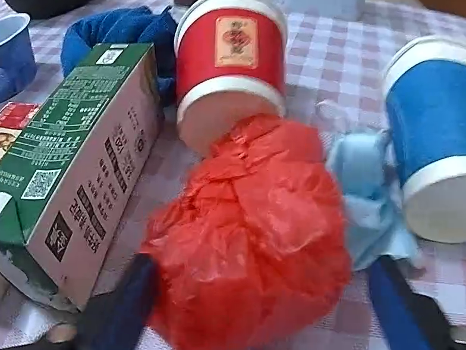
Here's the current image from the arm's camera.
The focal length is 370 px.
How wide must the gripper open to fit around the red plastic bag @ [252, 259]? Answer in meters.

About 0.060 m

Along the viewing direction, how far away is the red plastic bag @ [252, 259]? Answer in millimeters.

About 99 mm

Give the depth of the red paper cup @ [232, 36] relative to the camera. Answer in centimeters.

About 17.6 cm

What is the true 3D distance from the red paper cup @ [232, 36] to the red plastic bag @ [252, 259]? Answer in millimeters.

About 119 mm

